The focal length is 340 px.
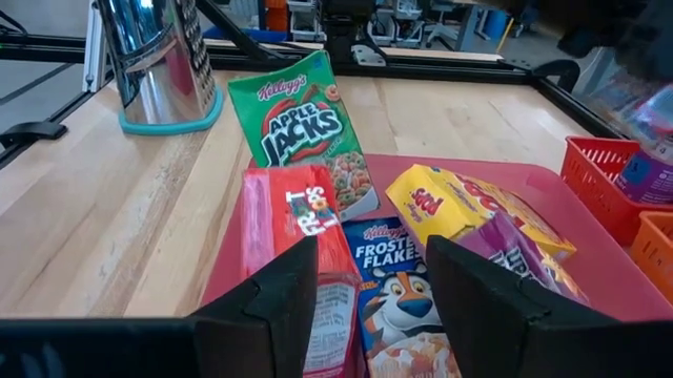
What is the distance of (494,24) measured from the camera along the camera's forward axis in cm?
360.0

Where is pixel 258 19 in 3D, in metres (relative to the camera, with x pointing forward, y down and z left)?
(2.389, -1.212, 0.563)

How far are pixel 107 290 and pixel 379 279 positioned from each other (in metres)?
0.193

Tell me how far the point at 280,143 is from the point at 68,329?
20.5 cm

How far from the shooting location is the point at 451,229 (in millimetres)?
198

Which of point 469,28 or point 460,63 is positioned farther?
point 469,28

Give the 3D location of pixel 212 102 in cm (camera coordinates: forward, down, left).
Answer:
(45.1, -11.8, 16.6)

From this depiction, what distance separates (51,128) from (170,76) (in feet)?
0.502

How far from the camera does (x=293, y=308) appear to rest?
7.3 centimetres

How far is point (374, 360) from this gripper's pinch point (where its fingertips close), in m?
0.095

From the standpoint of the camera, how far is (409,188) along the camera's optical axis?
0.761ft

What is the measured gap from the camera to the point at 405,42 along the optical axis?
2.052 m

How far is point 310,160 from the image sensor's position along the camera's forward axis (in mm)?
233

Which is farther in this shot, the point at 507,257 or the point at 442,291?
the point at 507,257

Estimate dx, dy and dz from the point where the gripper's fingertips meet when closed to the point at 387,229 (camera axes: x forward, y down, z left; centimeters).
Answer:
(13.7, 0.9, -2.5)

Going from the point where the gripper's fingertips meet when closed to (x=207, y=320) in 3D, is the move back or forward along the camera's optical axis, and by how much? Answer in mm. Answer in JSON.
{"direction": "back", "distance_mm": 72}

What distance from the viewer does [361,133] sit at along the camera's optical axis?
0.447 meters

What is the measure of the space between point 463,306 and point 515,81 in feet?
2.174

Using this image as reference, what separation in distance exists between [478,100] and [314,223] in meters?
0.517

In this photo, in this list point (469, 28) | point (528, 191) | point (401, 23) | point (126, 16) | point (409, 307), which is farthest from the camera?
point (469, 28)

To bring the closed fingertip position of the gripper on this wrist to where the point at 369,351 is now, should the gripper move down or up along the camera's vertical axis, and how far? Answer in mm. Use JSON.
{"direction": "down", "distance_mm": 65}

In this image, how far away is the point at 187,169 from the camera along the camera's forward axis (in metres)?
0.359

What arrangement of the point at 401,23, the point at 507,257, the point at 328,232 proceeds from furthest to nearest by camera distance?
the point at 401,23 > the point at 507,257 > the point at 328,232

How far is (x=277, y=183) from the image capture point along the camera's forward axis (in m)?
0.154

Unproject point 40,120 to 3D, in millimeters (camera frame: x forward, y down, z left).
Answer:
(412, -87, 364)

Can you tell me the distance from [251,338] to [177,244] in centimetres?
26.0

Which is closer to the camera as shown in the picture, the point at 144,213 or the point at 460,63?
the point at 144,213
